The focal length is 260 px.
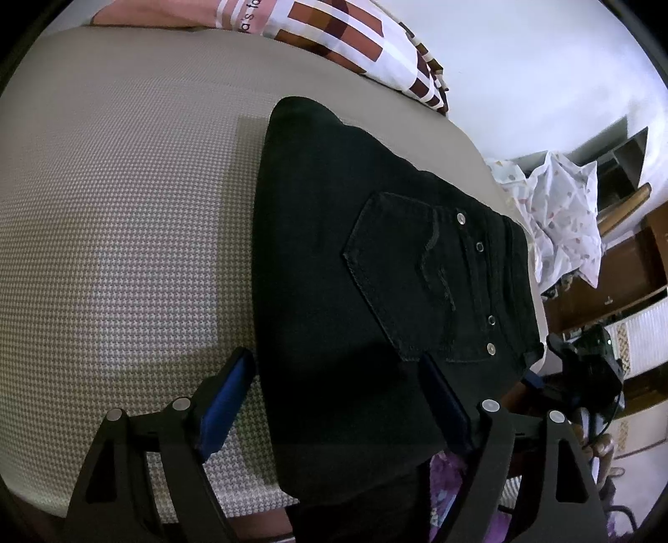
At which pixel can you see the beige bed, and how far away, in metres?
(125, 209), 0.102 metres

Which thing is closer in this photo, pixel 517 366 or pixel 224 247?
pixel 224 247

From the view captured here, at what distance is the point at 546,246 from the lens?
751mm

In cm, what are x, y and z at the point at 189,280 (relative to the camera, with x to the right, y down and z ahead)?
(-7.1, -0.1, 11.3)

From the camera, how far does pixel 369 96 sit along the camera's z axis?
30.4 centimetres

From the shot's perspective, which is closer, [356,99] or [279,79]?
[279,79]

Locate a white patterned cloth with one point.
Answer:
(560,213)

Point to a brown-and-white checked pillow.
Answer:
(355, 46)

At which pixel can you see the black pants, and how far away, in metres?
(376, 293), 0.128 metres

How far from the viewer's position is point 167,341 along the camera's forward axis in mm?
98

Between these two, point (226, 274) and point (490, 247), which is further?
point (490, 247)

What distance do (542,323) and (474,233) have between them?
0.387 metres

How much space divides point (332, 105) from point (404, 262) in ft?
0.692

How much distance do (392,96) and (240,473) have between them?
0.516 meters

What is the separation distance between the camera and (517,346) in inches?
6.91

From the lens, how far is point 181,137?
133 millimetres

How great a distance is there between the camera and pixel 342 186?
13.7 cm

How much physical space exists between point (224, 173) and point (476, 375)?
209 millimetres

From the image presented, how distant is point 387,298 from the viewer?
0.130 m

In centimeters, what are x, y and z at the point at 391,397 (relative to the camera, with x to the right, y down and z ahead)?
(2.7, 5.4, 11.1)

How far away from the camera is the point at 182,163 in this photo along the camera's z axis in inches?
5.05
